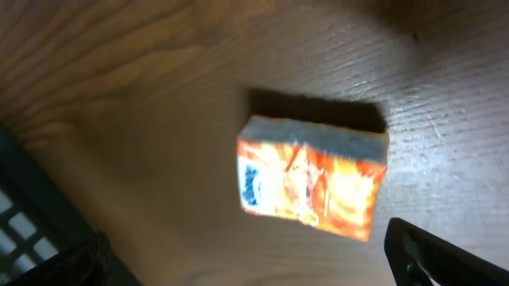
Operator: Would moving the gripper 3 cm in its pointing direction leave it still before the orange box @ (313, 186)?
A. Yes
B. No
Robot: A.
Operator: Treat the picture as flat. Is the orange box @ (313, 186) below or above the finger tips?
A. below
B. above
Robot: B.
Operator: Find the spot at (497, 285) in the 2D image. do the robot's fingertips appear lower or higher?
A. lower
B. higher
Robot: B.
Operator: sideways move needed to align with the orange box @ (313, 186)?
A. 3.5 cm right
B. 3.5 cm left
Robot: A.
